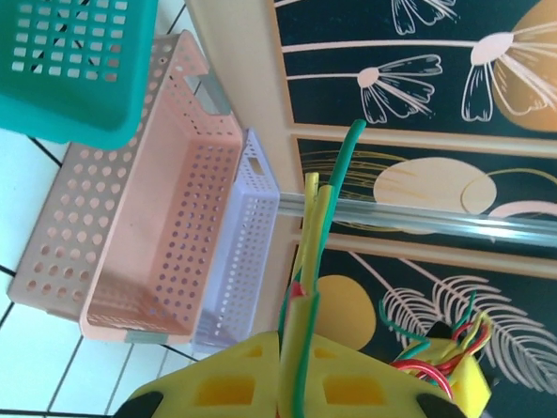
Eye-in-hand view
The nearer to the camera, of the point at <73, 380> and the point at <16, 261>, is the point at <16, 261>.
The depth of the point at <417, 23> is 49.7cm.
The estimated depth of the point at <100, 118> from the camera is 25.5cm.
